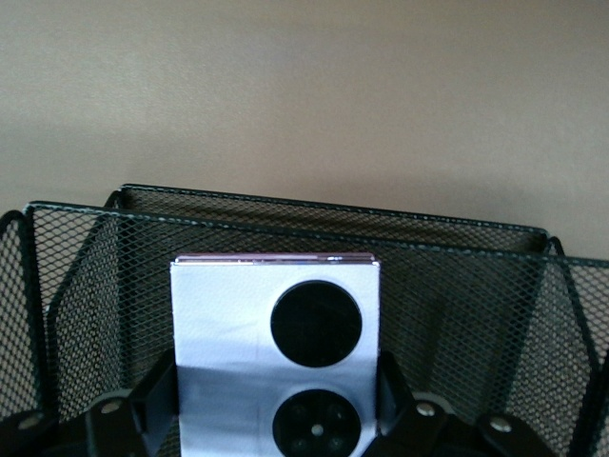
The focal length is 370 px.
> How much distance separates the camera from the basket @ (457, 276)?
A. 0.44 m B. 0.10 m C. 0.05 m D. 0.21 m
D. 0.21 m
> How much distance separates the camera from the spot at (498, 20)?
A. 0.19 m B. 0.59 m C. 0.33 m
A. 0.19 m
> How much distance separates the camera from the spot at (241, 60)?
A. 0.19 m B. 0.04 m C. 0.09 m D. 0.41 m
A. 0.19 m
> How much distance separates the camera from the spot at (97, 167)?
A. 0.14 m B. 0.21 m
B. 0.21 m
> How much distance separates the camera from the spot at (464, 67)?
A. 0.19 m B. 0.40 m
A. 0.19 m
